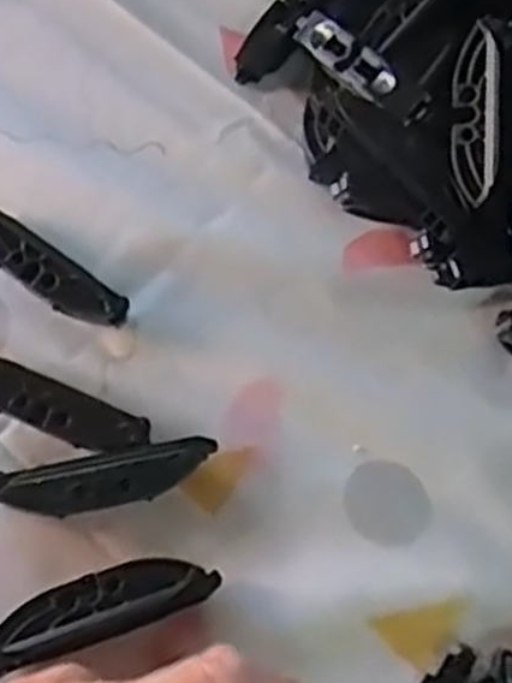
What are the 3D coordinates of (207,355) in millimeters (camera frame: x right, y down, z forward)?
(-20, 5, 366)

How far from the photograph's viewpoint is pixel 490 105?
1.180ft

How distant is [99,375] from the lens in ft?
1.168

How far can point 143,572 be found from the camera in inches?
12.73

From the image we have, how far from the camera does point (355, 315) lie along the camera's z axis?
1.234ft

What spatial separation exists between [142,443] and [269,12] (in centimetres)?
20.4

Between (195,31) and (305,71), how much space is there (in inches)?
2.24

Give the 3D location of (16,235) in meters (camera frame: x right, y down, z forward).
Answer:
(-0.097, -0.043, 0.360)

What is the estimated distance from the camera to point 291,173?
39.9 cm

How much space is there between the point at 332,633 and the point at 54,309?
156 mm

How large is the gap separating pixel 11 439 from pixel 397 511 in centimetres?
14.7

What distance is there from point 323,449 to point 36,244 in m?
0.137

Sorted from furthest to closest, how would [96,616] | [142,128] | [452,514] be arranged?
[142,128]
[452,514]
[96,616]

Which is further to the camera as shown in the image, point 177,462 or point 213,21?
point 213,21

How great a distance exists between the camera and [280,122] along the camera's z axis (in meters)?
0.414

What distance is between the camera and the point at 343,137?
37.7 cm

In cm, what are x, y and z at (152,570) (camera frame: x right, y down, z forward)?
(-3.6, 7.8, 32.4)

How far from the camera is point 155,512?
0.347m

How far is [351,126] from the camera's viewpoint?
375 millimetres

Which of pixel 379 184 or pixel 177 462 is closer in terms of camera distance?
pixel 177 462

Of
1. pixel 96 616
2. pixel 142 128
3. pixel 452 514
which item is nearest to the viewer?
pixel 96 616

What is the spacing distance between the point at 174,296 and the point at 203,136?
0.257ft
